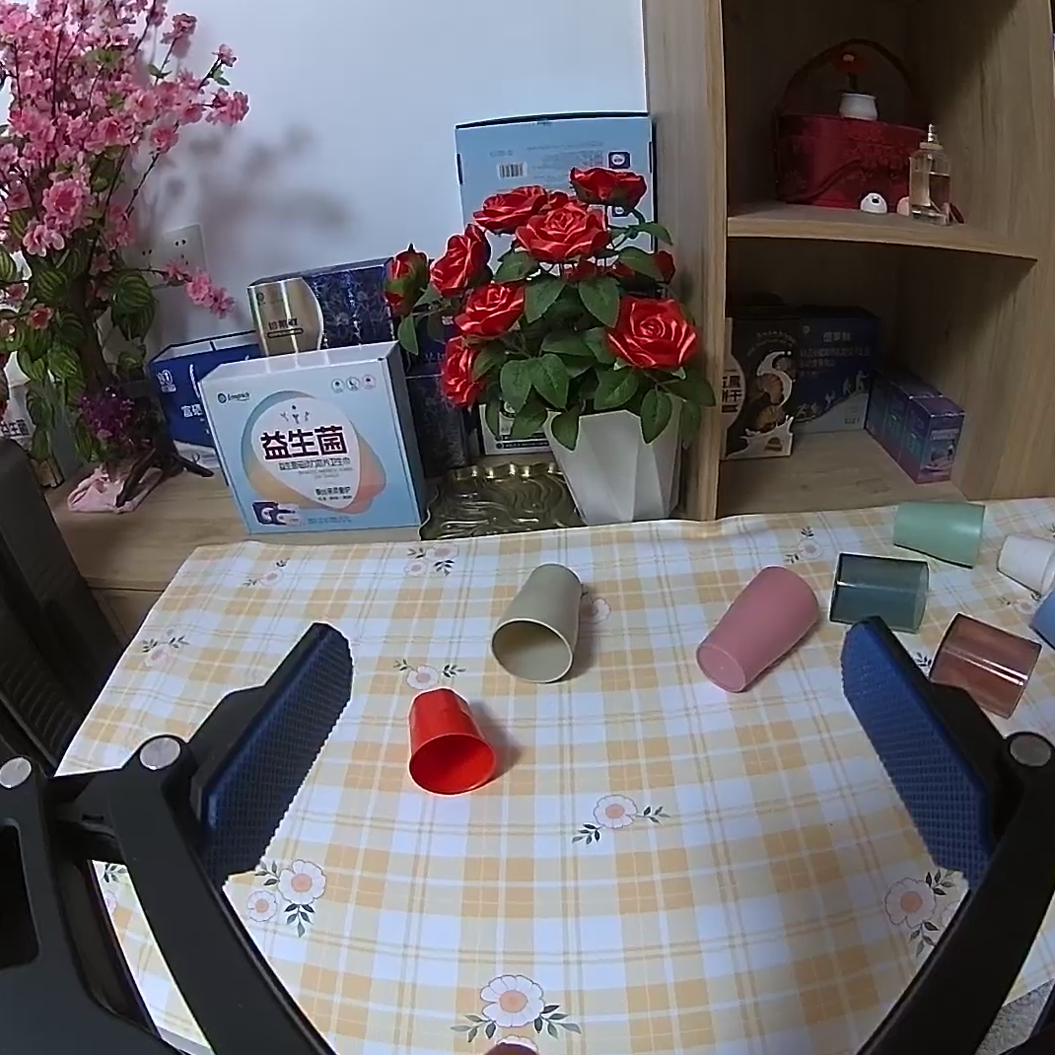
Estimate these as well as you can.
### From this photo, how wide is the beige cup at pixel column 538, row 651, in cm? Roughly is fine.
7 cm

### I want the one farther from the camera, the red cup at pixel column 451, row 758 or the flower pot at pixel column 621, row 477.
the flower pot

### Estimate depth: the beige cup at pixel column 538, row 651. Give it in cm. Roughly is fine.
53 cm

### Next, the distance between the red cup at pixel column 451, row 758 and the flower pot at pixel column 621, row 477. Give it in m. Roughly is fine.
0.36 m

